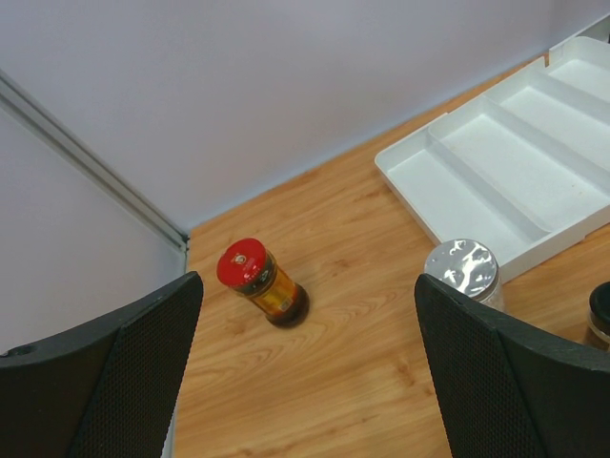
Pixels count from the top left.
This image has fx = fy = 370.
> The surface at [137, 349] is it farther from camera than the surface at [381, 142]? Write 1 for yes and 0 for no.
0
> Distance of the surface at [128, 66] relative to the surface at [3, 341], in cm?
40.2
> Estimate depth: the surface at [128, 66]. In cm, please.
55.2
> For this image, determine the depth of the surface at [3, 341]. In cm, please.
40.9
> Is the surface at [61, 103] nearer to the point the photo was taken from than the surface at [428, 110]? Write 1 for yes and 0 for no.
1
